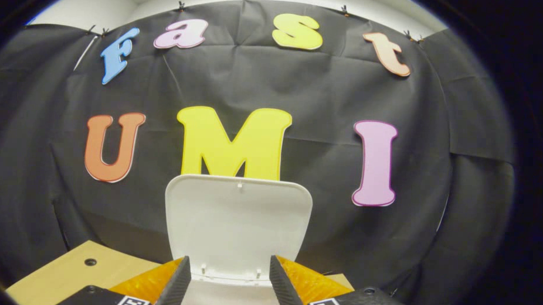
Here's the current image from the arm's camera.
distance camera to point (144, 75) ... 0.548 m
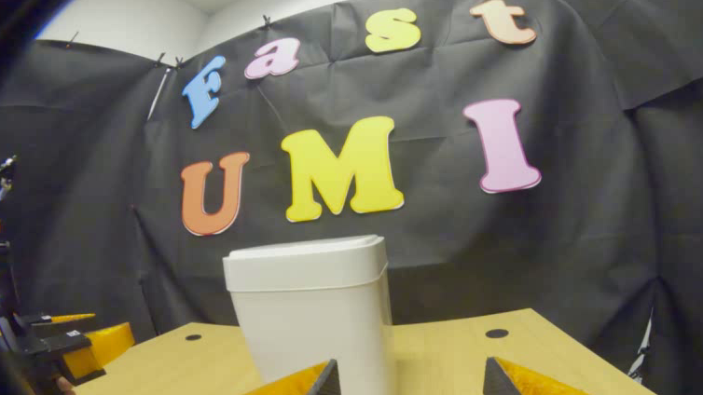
distance camera to point (547, 275) ... 0.648 m
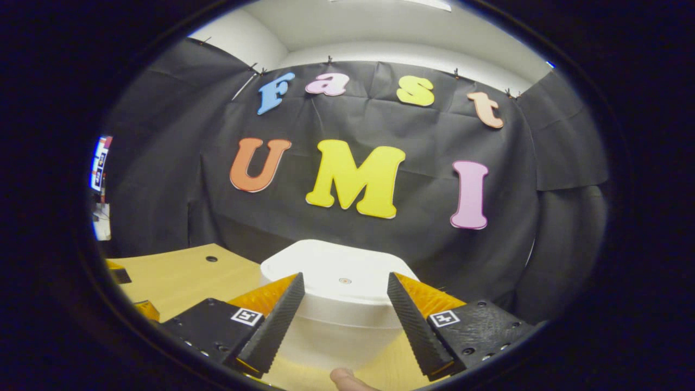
distance camera to point (468, 162) ... 0.572 m
